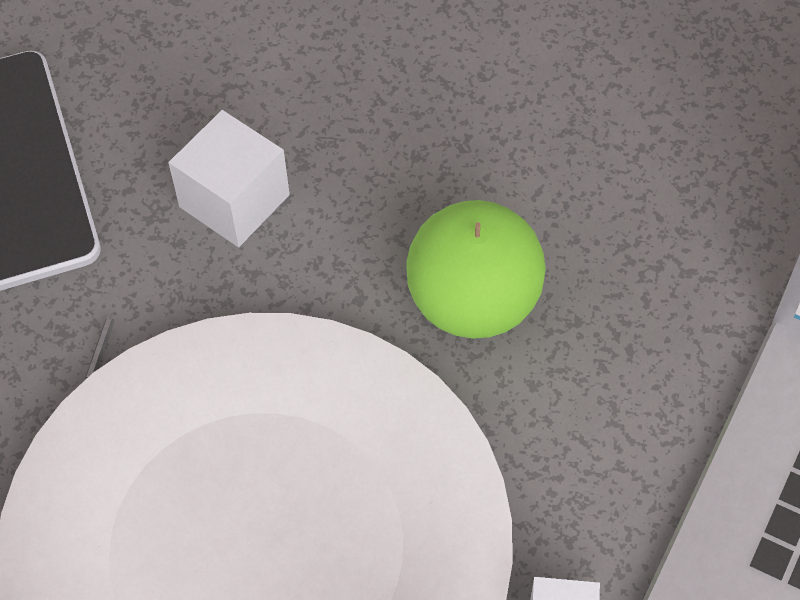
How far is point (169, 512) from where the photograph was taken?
78.1 cm

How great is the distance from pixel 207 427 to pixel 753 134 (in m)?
0.344

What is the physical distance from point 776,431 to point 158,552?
30.7 centimetres

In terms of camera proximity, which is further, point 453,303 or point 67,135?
point 67,135

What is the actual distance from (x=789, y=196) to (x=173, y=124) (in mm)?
343

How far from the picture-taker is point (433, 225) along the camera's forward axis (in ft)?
2.617

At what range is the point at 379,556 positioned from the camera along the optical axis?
2.519 feet

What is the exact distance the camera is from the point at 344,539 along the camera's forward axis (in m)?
0.772

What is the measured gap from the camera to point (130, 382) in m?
0.806

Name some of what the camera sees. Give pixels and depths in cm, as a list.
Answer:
- cube [230,178]: 83.1 cm

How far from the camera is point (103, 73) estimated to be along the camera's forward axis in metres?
0.920

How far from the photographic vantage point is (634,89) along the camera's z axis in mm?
909

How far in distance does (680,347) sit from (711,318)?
0.080ft

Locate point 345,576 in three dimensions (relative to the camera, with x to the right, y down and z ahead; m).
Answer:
(-0.026, 0.132, 0.763)

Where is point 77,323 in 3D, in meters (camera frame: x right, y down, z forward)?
(-0.169, 0.012, 0.838)

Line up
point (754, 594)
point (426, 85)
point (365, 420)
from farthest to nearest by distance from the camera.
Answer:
point (426, 85)
point (365, 420)
point (754, 594)

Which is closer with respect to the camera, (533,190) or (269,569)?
(269,569)

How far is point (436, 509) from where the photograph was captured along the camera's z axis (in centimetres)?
77.3
